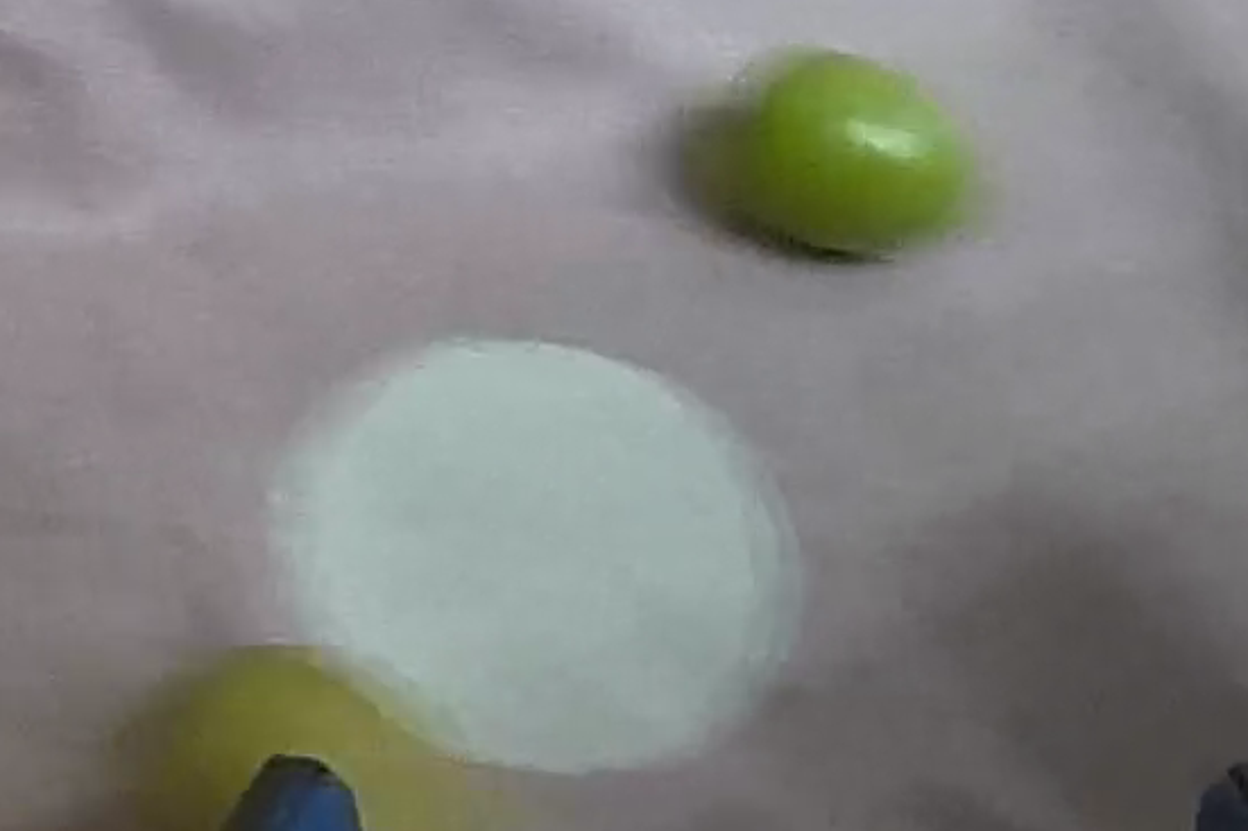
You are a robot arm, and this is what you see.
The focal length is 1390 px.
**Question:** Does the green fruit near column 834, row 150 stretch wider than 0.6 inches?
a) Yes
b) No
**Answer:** a

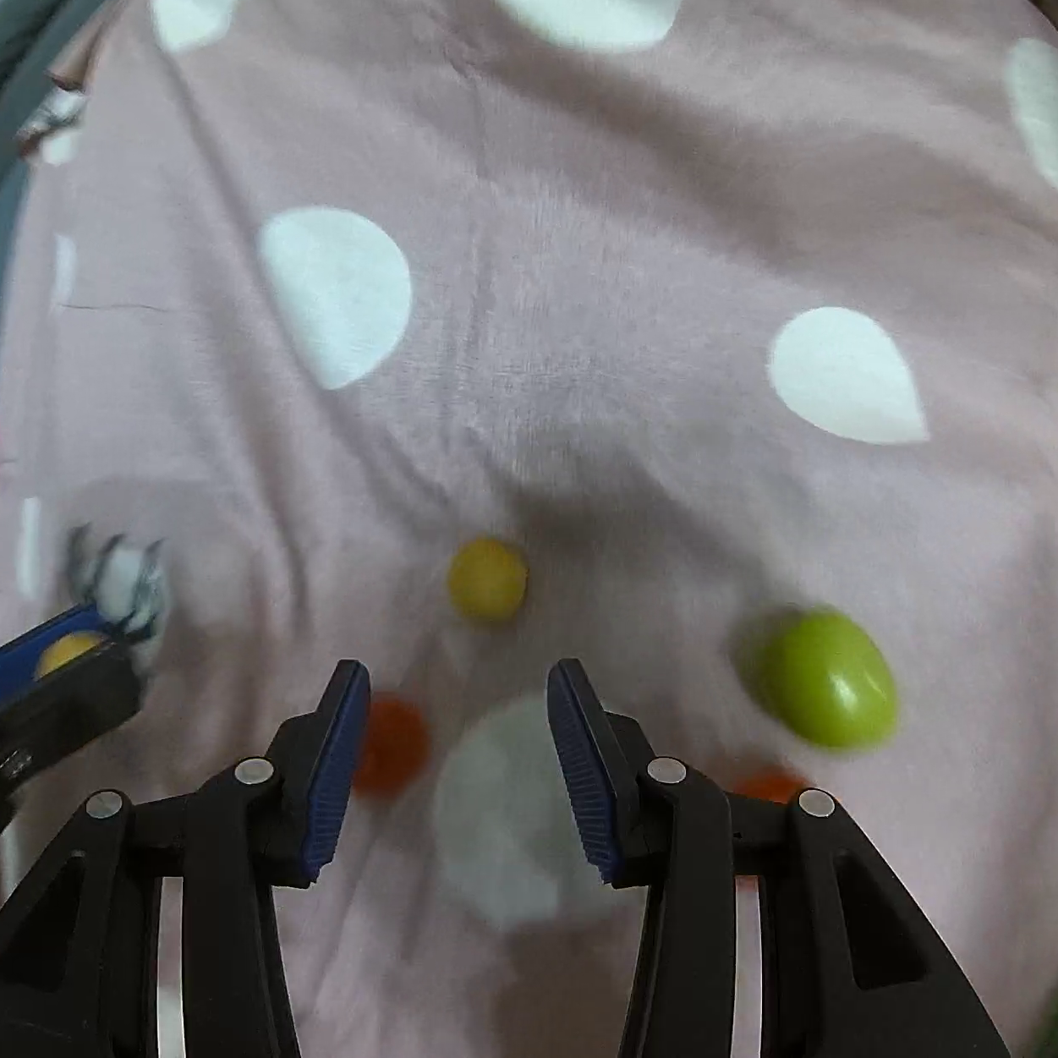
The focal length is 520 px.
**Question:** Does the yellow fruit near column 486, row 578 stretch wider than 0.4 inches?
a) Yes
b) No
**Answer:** a

